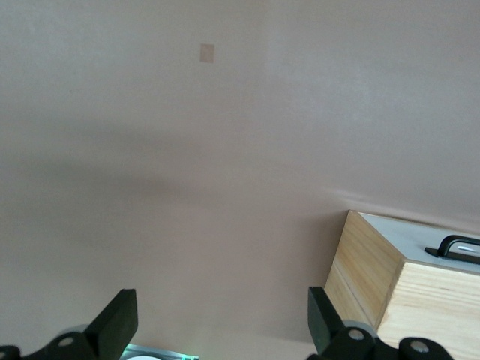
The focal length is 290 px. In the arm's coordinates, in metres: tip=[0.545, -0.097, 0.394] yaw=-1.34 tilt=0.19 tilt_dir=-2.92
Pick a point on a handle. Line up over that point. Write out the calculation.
Handle: at (448, 241)
Where the gripper would land: (236, 158)
Gap right in the picture ≈ 0.317 m
Gap up in the picture ≈ -0.100 m
Picture right, in the arm's axes = (cos(yaw), sin(yaw)) = (cos(-1.34), sin(-1.34)) = (0.229, -0.973)
Picture up, in the arm's axes = (-sin(yaw), cos(yaw)) = (0.973, 0.229)
Move = gap right × picture right + gap up × picture up = 0.317 × (0.229, -0.973) + (-0.100) × (0.973, 0.229) = (-0.025, -0.331) m
Goal = tip + move = (0.545, -0.097) + (-0.025, -0.331) = (0.520, -0.428) m
Distance to move = √((-0.025)² + (-0.331)²) = 0.332 m
Lined up before the move (within 0.02 m)? 0.332 ≥ 0.02, so no
